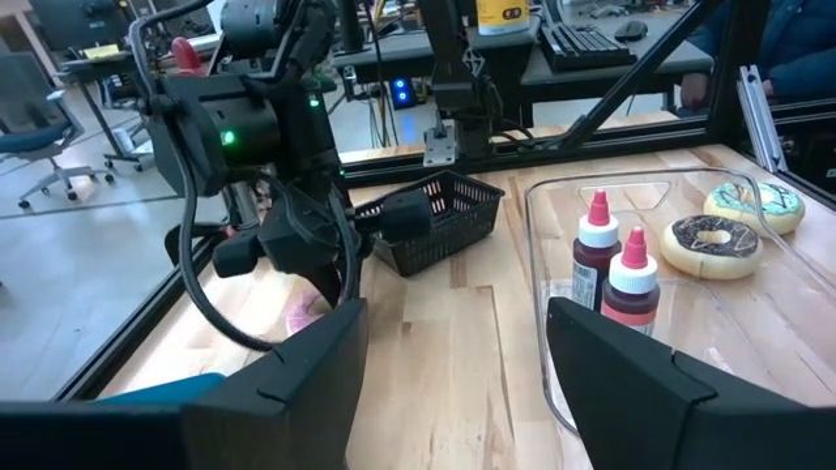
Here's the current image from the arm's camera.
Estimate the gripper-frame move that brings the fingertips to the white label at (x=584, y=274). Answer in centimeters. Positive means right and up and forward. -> (11.2, -7.9, 19.5)
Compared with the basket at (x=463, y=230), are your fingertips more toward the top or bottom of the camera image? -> bottom
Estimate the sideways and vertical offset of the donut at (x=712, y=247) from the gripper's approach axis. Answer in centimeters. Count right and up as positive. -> (25.0, -8.0)
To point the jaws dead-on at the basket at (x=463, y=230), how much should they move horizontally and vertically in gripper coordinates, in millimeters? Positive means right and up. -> (34, -96)
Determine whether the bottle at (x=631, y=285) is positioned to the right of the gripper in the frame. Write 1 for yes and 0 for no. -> 1
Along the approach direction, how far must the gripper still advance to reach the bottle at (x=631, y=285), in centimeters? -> 13.6
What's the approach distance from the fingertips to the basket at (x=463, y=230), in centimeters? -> 34.6
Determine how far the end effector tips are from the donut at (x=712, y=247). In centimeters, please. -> 36.6
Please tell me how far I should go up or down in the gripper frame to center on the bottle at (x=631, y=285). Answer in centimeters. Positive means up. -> -5.9
